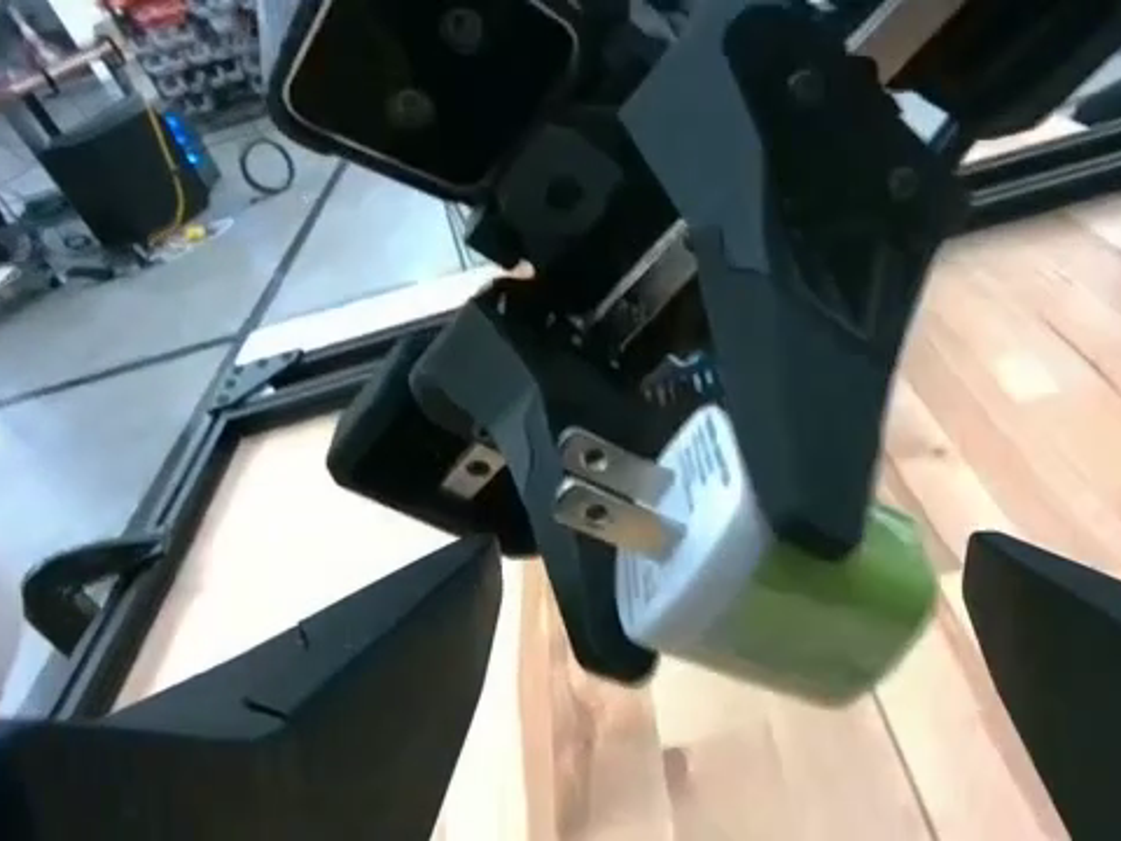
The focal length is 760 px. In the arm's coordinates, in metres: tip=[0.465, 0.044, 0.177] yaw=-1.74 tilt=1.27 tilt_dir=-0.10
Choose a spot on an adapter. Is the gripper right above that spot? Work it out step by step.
Adapter: at (778, 573)
Spot straight below the gripper: (737, 559)
Gap right in the picture: about 0.006 m
Gap up in the picture: about -0.015 m
Picture right, in the arm's axes = (cos(yaw), sin(yaw)) = (cos(-1.74), sin(-1.74)) = (-0.168, -0.986)
Picture up, in the arm's axes = (-sin(yaw), cos(yaw)) = (0.986, -0.168)
Move = gap right * picture right + gap up * picture up = 0.006 * (-0.168, -0.986) + (-0.015) * (0.986, -0.168) = (-0.016, -0.003) m
New position = tip + move = (0.465, 0.044) + (-0.016, -0.003) = (0.449, 0.041) m
Distance to move = sqrt((-0.016)^2 + (-0.003)^2) = 0.016 m
Lined up (within 0.02 m)? 0.016 < 0.02, so yes
